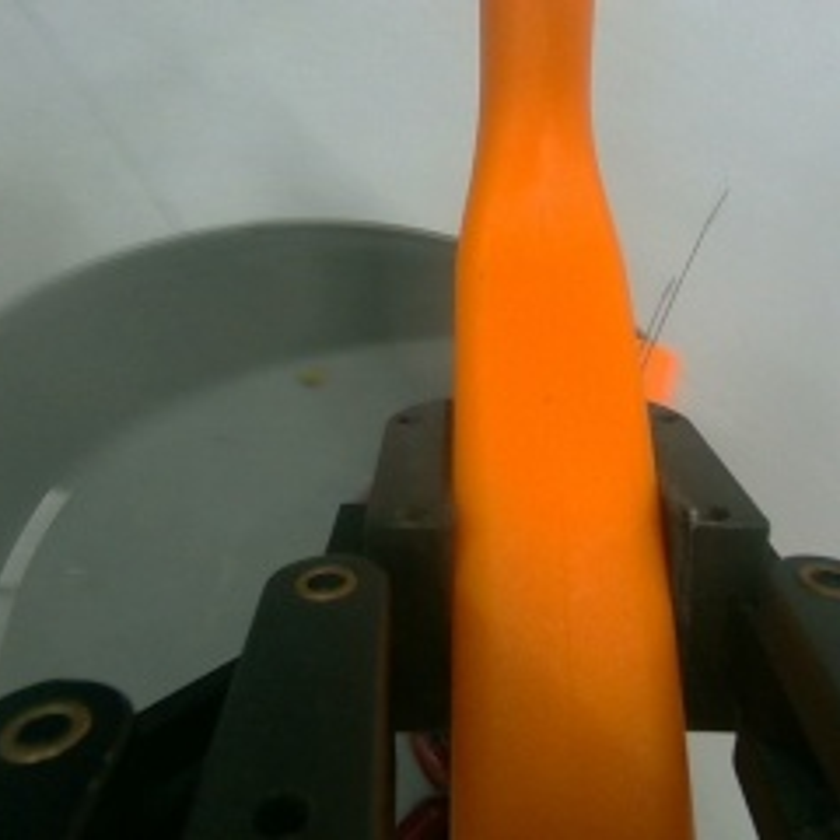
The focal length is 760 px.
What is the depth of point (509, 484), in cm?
8.5
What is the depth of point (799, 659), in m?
0.06
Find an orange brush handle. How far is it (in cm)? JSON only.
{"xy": [572, 743], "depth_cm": 7.2}
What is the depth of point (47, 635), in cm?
16.1
